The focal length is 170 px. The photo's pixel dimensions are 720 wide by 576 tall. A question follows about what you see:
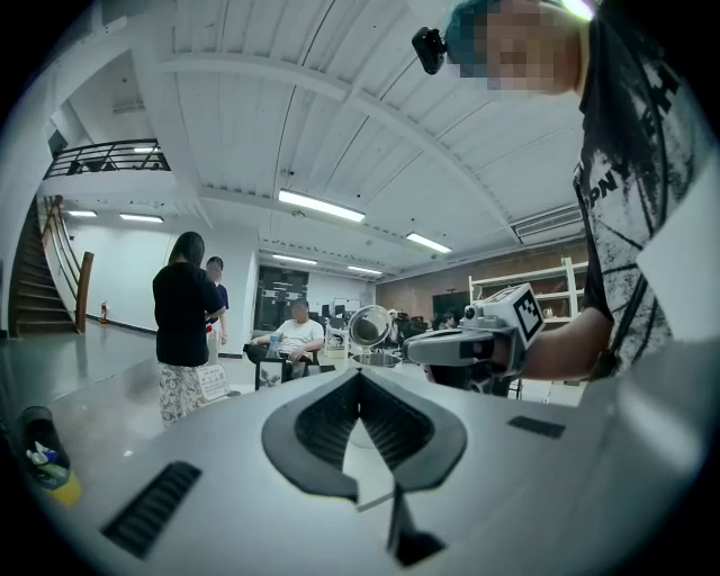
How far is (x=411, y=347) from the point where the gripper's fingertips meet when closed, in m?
0.09

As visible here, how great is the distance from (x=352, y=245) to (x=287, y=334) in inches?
121.43

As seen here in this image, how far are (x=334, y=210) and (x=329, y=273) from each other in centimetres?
260.2

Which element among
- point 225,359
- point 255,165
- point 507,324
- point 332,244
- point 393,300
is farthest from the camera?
point 393,300

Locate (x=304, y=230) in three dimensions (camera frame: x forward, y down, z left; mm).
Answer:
(3568, -1234, 1197)

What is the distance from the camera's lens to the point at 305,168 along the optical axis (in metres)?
1.89

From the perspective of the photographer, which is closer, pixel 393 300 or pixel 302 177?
pixel 302 177

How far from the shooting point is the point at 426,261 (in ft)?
15.04

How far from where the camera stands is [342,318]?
3.44 m

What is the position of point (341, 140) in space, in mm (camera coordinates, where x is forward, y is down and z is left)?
(1498, -1576, 182)

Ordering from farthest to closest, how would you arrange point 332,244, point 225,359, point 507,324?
point 332,244
point 225,359
point 507,324

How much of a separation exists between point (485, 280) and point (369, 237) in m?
2.68

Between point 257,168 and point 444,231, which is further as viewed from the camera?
point 444,231

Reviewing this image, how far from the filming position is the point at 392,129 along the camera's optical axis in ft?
4.42

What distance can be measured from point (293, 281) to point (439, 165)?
13.754 ft

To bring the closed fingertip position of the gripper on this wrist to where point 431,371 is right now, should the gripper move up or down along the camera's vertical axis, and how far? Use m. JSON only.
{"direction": "down", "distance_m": 0.059}

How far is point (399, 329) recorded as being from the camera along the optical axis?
4057mm

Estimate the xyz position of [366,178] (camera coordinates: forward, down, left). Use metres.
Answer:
(2.085, -1.464, -0.107)

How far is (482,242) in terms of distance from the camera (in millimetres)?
3400

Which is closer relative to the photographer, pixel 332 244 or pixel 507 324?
pixel 507 324

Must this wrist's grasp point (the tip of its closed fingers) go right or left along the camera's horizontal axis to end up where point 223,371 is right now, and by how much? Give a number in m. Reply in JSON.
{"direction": "left", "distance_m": 0.509}

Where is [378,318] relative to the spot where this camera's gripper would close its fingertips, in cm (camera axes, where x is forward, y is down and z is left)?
(37.2, 4.3, -5.0)

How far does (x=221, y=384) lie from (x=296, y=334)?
1258 millimetres

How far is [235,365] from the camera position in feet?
8.69

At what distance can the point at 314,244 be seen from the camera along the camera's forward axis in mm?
4352

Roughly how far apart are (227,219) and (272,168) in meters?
2.02

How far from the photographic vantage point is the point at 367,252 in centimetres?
449.9
